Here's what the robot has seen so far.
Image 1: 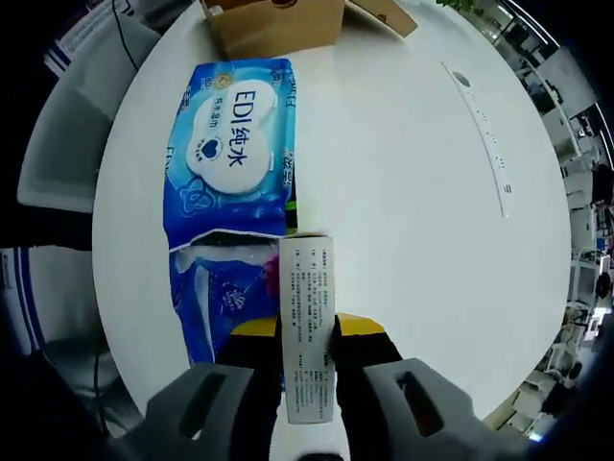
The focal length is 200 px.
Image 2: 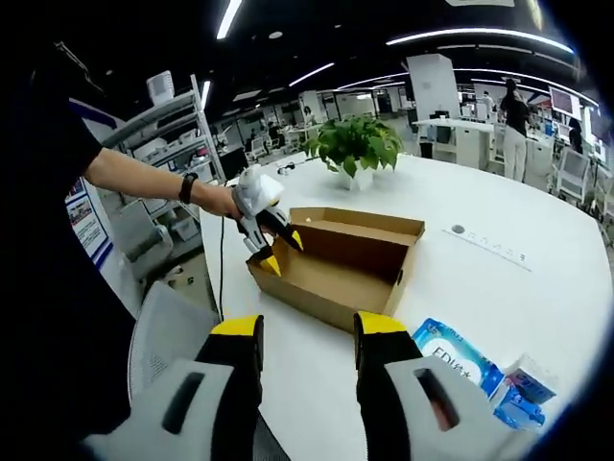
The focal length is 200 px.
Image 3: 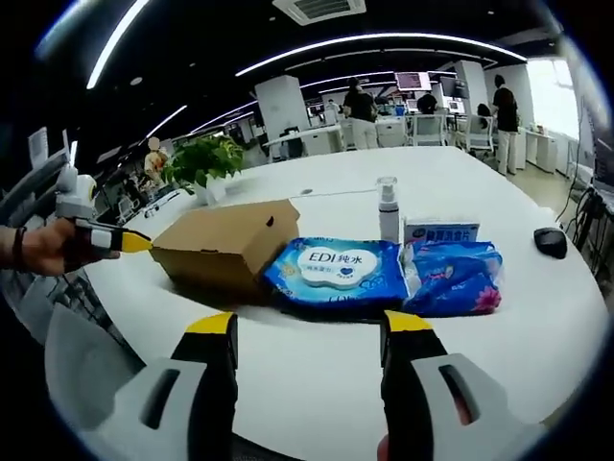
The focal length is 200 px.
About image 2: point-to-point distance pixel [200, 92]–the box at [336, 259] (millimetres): 5209
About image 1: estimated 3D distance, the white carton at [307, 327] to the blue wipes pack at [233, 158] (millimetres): 123
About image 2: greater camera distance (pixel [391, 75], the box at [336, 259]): pixel [391, 75]
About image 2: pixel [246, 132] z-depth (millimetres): 5726
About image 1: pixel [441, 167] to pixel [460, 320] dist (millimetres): 173
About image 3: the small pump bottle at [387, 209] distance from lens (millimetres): 257
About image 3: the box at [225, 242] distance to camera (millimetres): 264
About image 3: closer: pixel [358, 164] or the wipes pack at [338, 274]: wipes pack at [338, 274]
